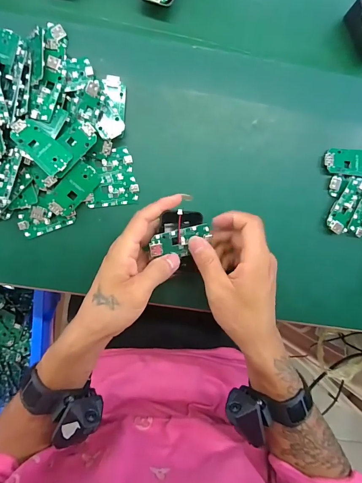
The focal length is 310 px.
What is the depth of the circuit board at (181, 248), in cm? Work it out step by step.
Opposite edges: (148, 249), (211, 236)
Actual span ≈ 6.4 cm
Span in pixels = √((211 - 148)² + (249 - 236)²) = 64 px
Distance = focal length · actual span / span in pixels = 310 · 6.4 / 64 = 31.0 cm
